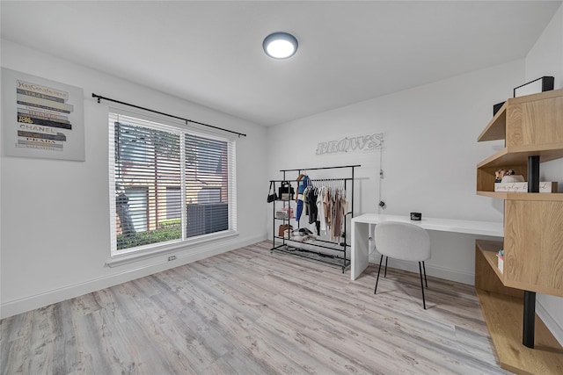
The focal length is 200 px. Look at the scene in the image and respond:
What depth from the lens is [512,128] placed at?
3.95 feet

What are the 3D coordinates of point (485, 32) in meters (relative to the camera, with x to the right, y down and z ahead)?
(1.78, -1.36, 1.72)

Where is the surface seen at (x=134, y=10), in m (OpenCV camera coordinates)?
(-1.12, -1.35, 1.50)

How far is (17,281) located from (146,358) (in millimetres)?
1645

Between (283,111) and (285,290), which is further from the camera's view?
(283,111)

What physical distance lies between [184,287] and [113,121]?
225cm

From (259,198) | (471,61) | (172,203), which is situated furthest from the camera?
(259,198)

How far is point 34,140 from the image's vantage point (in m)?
1.94

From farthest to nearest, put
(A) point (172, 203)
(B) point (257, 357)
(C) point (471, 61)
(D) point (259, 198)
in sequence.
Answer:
(D) point (259, 198)
(A) point (172, 203)
(C) point (471, 61)
(B) point (257, 357)

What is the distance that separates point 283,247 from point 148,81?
11.1 ft

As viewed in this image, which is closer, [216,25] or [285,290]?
[216,25]

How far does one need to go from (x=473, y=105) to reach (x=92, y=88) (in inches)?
176

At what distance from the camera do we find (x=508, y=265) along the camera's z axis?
1.21m

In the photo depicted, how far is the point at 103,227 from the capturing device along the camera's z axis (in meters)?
2.35

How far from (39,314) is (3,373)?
758mm

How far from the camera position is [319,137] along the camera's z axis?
3.65 m

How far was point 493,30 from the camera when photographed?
5.59ft

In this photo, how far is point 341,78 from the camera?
97.3 inches

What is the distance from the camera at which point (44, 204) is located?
1.99 m

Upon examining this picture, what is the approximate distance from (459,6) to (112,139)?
3.65m

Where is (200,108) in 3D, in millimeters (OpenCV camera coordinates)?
(-1359, -1322, 3293)

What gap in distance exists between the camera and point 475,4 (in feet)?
4.77

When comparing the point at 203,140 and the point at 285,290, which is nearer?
the point at 285,290
